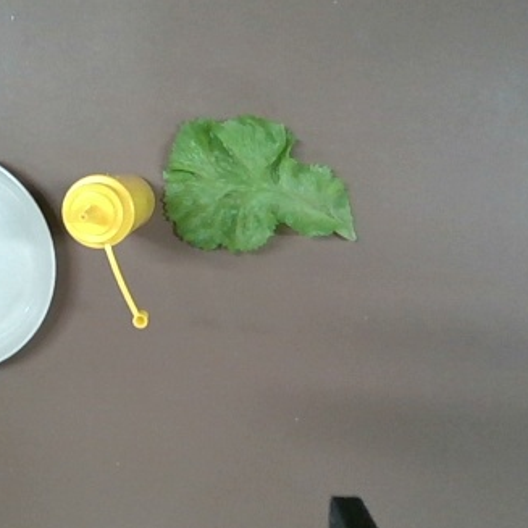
Input: Which side of the green lettuce leaf are the jaws on in the picture, left or right?
Output: Left
Input: hey, in this photo is the yellow squeeze bottle on the left or right side of the green lettuce leaf?
Output: Left
